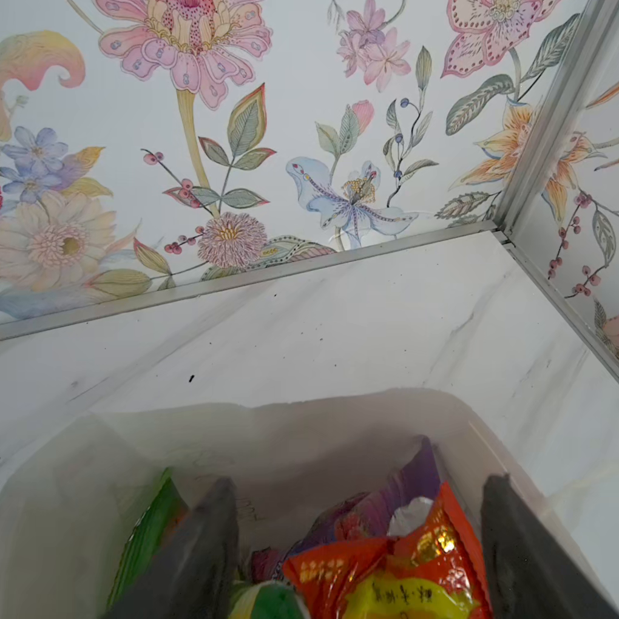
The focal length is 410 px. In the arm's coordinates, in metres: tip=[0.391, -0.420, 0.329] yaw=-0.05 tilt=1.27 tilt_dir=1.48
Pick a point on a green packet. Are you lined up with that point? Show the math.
Green packet: pixel (166, 504)
Spot straight below the gripper: (328, 582)
Error right in the picture ≈ -0.076 m
Error up in the picture ≈ 0.033 m
Picture right, in the arm's axes = (cos(yaw), sin(yaw)) = (cos(-0.05), sin(-0.05)) = (0.999, -0.050)
Picture up, in the arm's axes = (-sin(yaw), cos(yaw)) = (0.050, 0.999)
Move = error right × picture right + error up × picture up = -0.076 × (0.999, -0.050) + 0.033 × (0.050, 0.999) = (-0.074, 0.037) m
New position = tip + move = (0.391, -0.420) + (-0.074, 0.037) = (0.317, -0.383) m
Distance to move = √((-0.074)² + 0.037²) = 0.083 m
Lined up (within 0.02 m)? 0.083 ≥ 0.02, so no
